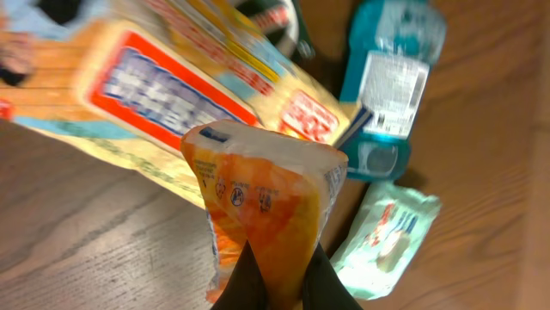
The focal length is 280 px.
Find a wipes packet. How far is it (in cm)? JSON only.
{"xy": [270, 186], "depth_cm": 7.0}
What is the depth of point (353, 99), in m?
0.21
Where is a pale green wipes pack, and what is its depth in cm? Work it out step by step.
Pixel: (398, 211)
Edge pixels: (352, 223), (413, 256)
Span in the image = sqrt((413 - 352)**2 + (256 - 223)**2) = 69 px
Physical span ~ 6.5 cm
Depth = focal length * physical span / span in the image = 280 * 6.5 / 69 = 26.4 cm
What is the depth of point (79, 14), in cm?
12.7
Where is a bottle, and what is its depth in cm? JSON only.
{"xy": [398, 26], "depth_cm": 19.5}
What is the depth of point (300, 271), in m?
0.07
